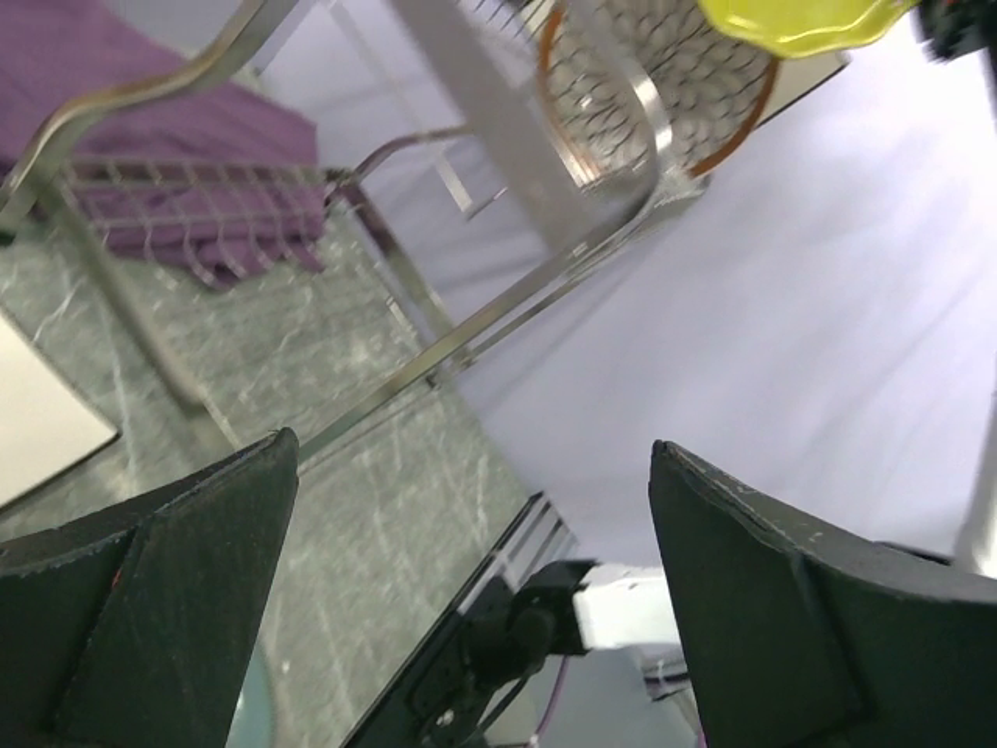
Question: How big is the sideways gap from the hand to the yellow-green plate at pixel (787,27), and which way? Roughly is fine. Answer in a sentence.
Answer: The left/right displacement of the yellow-green plate at pixel (787,27) relative to the tool tip is 18 cm to the right.

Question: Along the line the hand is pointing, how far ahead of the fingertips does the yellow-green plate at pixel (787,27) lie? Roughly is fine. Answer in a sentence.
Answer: In the gripper's forward direction, the gap from the tips to the yellow-green plate at pixel (787,27) measures 33 cm.

